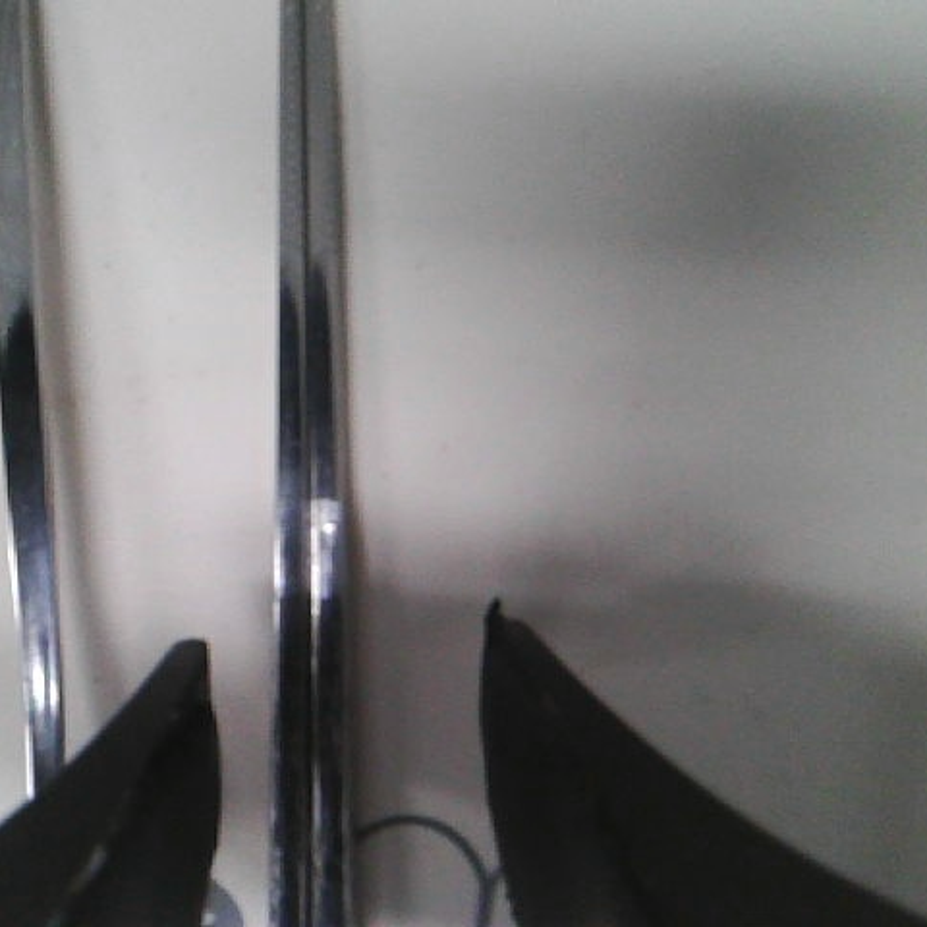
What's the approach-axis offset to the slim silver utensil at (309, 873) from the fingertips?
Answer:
Estimated 0.9cm.
